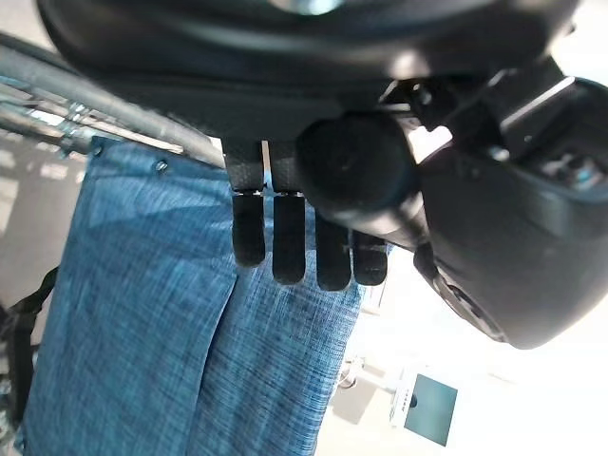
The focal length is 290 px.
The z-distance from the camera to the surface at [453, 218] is 0.064m.
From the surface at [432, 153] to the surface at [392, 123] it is 0.013m.
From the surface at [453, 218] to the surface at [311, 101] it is 0.040m.
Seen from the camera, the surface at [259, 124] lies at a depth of 0.073m.
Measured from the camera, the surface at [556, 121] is 0.052m away.
